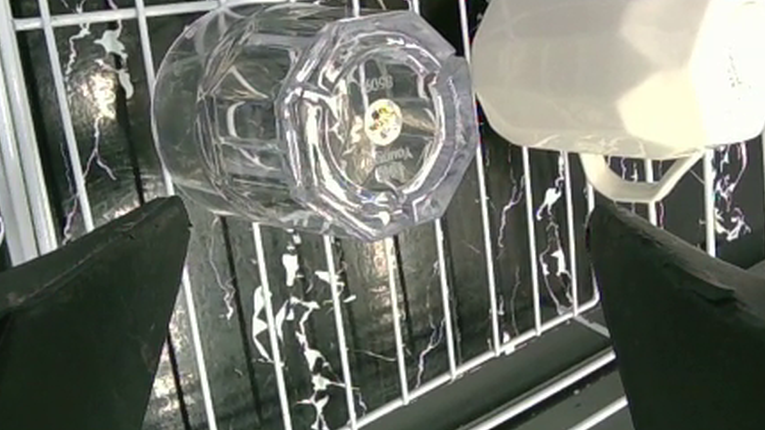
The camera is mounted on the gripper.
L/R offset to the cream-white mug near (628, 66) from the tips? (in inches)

Right 3 inches

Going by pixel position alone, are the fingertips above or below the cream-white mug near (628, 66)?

Below

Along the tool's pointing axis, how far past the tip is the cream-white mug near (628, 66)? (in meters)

Approx. 0.10 meters

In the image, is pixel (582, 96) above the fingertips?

Yes

